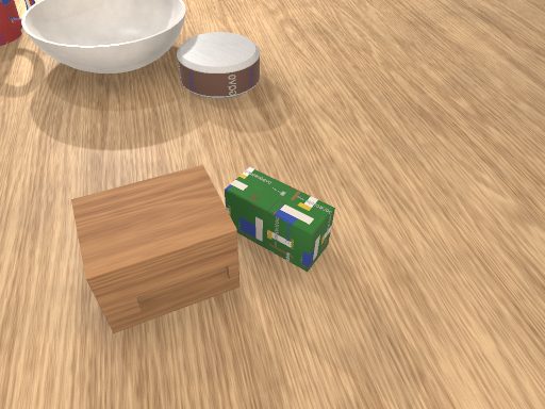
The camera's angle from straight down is 44°.
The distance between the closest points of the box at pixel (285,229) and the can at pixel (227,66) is 15.0 centimeters.
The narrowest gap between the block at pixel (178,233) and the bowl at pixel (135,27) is 20.2 centimeters.
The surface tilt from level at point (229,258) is 90°.
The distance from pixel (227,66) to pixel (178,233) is 23.1 centimeters.
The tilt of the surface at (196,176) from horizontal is 0°.
